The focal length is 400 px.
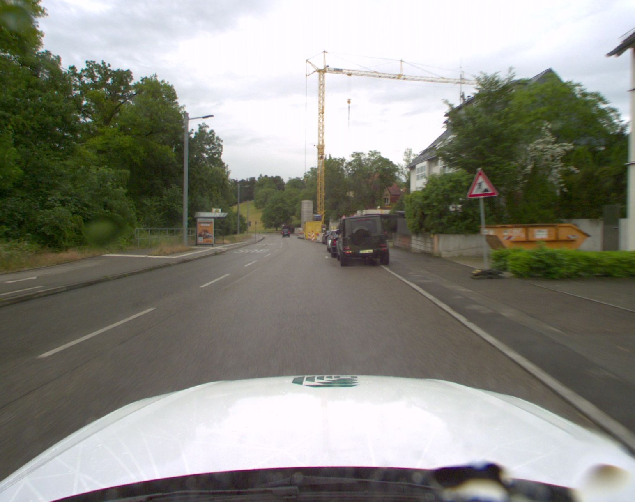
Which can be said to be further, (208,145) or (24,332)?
(208,145)

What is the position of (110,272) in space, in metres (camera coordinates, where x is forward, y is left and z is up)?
(13.72, 7.08, -0.71)

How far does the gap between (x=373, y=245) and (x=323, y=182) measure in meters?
58.5

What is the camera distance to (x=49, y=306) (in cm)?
841

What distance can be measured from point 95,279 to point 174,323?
6833 mm

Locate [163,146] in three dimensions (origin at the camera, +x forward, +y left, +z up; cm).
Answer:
(4028, 1576, 1067)

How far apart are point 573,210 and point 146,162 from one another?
36380 millimetres

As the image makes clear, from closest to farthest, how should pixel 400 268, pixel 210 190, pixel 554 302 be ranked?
pixel 554 302, pixel 400 268, pixel 210 190

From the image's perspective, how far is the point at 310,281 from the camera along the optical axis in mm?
11732

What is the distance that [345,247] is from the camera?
15508mm

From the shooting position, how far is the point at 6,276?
39.2 feet

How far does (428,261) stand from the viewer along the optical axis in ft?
52.3

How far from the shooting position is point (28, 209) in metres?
18.8

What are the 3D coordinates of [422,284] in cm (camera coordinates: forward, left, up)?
(1019, -266, -82)

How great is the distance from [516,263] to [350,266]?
6384 millimetres

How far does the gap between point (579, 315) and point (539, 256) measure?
4.67 m

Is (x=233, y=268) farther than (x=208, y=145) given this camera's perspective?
No

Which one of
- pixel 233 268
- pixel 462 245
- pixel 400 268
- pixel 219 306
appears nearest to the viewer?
pixel 219 306

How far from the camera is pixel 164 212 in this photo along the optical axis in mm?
35451

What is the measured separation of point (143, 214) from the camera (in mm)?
40000

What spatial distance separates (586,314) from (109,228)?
2342cm

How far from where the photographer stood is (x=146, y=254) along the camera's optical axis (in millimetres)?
21719

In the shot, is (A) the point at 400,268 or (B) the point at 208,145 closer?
(A) the point at 400,268
